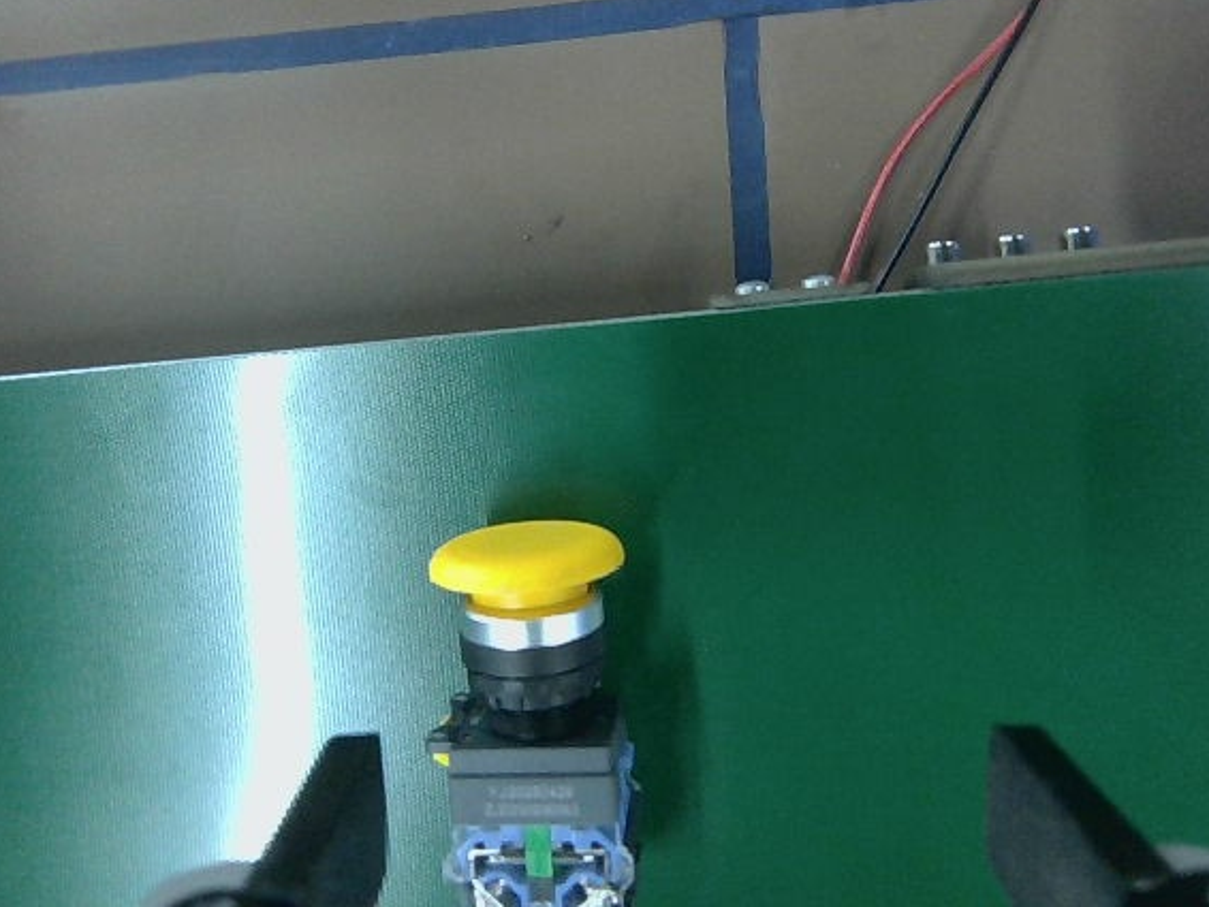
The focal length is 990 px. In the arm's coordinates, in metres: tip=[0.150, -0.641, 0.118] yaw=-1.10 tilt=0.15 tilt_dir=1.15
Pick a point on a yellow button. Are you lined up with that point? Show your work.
Yellow button: pixel (539, 566)
Where the gripper would land: (687, 657)
Offset right in the image: about -0.028 m
Offset up in the image: about 0.023 m
Image right, in the arm's axes = (cos(yaw), sin(yaw)) = (cos(-1.10), sin(-1.10)) = (0.454, -0.891)
Image up, in the arm's axes = (-sin(yaw), cos(yaw)) = (0.891, 0.454)
Move = offset right * image right + offset up * image up = -0.028 * (0.454, -0.891) + 0.023 * (0.891, 0.454) = (0.008, 0.035) m
Goal = tip + move = (0.150, -0.641) + (0.008, 0.035) = (0.158, -0.606) m
Distance to move = sqrt(0.008^2 + 0.035^2) = 0.036 m
Lined up (within 0.02 m)? 0.036 >= 0.02, so no
